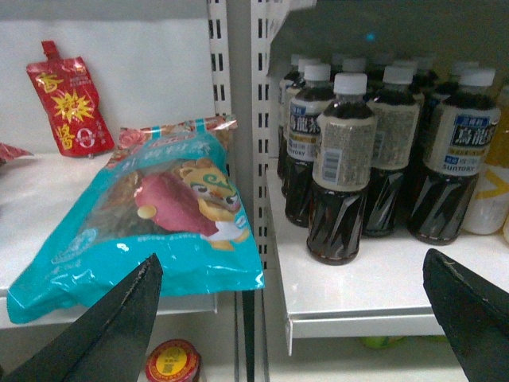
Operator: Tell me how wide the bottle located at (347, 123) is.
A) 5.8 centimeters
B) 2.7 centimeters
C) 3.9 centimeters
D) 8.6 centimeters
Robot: A
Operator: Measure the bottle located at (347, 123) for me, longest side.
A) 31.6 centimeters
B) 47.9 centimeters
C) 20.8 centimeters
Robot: C
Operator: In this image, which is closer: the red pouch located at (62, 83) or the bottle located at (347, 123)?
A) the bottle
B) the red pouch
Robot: A
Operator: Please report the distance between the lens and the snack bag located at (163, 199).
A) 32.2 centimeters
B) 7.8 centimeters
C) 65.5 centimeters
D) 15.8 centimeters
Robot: A
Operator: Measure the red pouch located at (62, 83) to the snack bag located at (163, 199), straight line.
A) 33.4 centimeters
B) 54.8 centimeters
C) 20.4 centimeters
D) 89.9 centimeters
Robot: A
